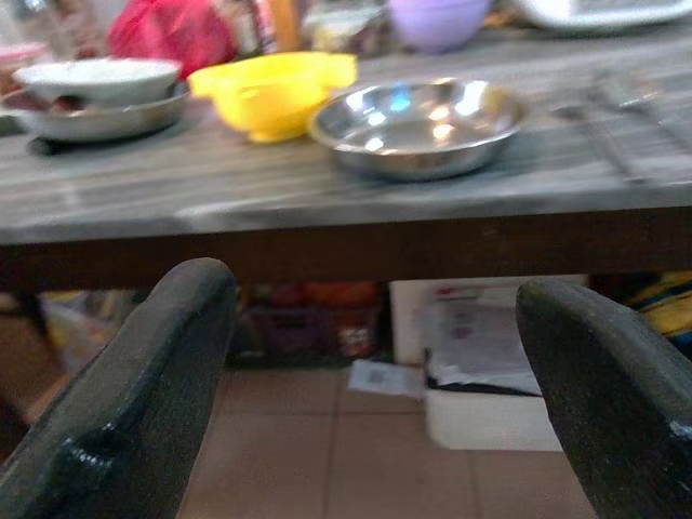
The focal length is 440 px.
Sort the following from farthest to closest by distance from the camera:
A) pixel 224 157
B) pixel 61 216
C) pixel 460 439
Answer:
1. pixel 460 439
2. pixel 224 157
3. pixel 61 216

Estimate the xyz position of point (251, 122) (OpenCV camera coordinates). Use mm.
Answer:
(-79, -108, 352)

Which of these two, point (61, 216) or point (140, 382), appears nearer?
point (140, 382)

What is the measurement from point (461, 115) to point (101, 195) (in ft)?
0.98

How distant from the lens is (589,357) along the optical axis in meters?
0.07

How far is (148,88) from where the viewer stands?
0.43 metres

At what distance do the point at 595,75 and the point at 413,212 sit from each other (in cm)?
31.2

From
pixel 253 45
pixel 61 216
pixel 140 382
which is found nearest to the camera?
pixel 140 382

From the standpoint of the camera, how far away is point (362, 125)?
0.36m

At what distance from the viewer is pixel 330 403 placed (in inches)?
40.45

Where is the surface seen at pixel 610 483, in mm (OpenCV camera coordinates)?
(42, 36, 70)

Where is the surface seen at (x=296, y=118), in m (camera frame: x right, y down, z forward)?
(-0.043, -0.113, 0.357)

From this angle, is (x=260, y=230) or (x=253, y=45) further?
(x=253, y=45)

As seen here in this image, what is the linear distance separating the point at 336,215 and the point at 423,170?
0.207ft

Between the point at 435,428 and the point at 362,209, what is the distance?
26.89 inches

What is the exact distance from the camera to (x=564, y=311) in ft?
0.27

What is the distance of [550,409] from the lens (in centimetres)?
8.8

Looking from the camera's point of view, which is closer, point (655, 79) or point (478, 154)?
point (478, 154)

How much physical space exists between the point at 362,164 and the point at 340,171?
3.8 cm

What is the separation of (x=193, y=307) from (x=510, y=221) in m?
0.24

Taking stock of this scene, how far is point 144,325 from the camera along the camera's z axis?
70 millimetres

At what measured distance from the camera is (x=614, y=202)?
266 millimetres

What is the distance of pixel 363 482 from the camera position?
0.87m
